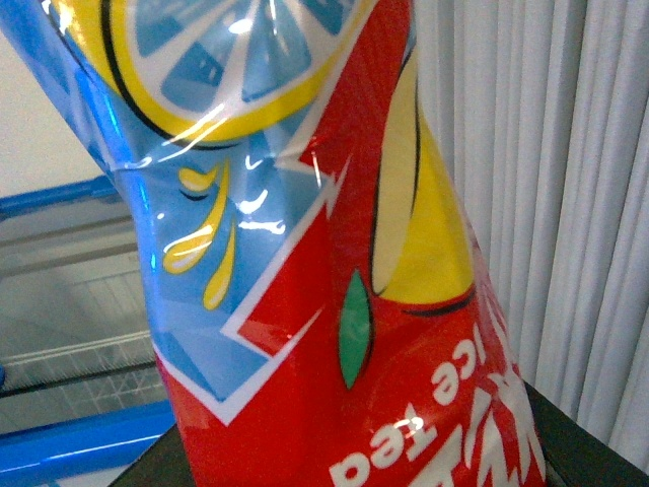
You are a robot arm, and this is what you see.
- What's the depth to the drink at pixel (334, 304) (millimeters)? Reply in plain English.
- Depth: 58 mm.
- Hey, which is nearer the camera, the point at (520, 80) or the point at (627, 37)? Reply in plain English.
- The nearer one is the point at (627, 37).
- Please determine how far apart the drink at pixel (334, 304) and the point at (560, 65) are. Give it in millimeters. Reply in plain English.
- Around 398 mm.
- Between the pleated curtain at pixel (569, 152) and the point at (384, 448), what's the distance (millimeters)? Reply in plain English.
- About 398 mm, straight-line.
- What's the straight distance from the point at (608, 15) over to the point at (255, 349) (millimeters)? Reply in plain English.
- 383 mm
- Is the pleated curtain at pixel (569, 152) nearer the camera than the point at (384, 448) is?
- No.
